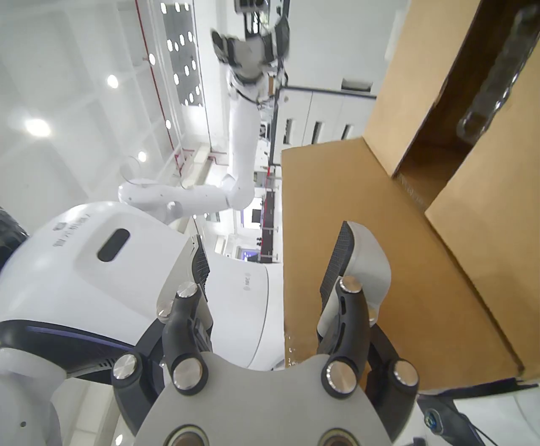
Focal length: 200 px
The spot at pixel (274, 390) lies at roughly 63 mm from the camera.
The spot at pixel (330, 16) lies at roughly 637 mm from the camera.
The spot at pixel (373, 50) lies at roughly 705 mm from the camera.
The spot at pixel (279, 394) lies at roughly 63 mm from the camera.
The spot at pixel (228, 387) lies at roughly 64 mm from the camera.
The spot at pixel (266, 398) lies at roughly 62 mm from the camera.
